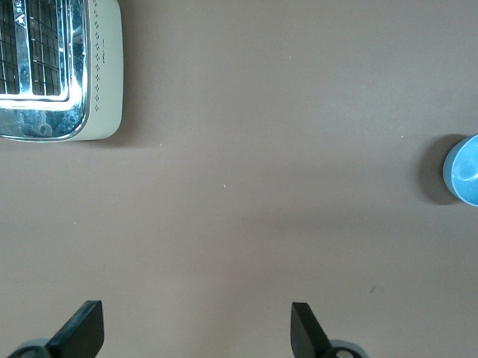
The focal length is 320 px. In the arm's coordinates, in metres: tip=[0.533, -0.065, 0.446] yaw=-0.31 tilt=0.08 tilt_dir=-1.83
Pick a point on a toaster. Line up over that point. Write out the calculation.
Toaster: at (43, 59)
Spot straight below the gripper: (210, 195)
Gap right in the image ≈ -0.209 m
Gap up in the image ≈ 0.207 m
Image right, in the arm's axes = (cos(yaw), sin(yaw)) = (cos(-0.31), sin(-0.31)) = (0.952, -0.305)
Image up, in the arm's axes = (-sin(yaw), cos(yaw)) = (0.305, 0.952)
Move = gap right · image right + gap up · image up = -0.209 · (0.952, -0.305) + 0.207 · (0.305, 0.952) = (-0.136, 0.261) m
Target = tip + move = (0.533, -0.065) + (-0.136, 0.261) = (0.397, 0.196) m
Length of the move = √((-0.136)² + 0.261²) = 0.294 m
Lined up already (within 0.02 m)? 0.294 ≥ 0.02, so no
